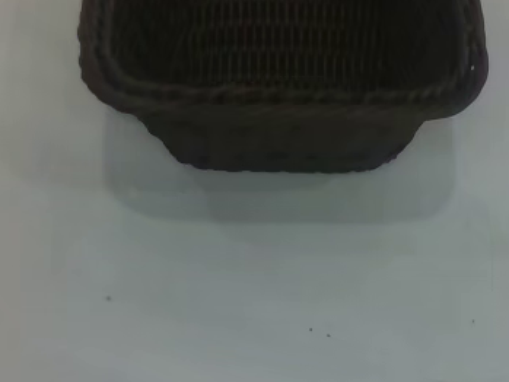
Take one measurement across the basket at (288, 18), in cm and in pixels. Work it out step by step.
Physical size ~ 19.5 cm
Edges: (79, 22), (483, 22)
Size in pixels = 483 - 79 = 404 px
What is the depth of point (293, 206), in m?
0.50
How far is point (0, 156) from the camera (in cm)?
50.0
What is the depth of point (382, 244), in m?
0.49
